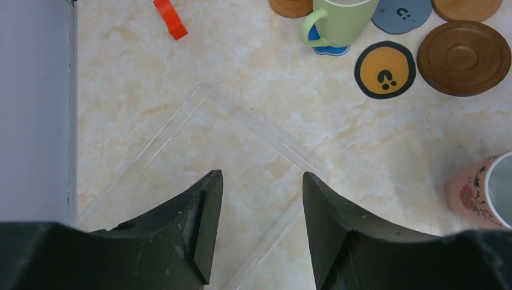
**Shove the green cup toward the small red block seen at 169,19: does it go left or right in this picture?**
left

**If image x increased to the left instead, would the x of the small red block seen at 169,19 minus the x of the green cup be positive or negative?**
positive

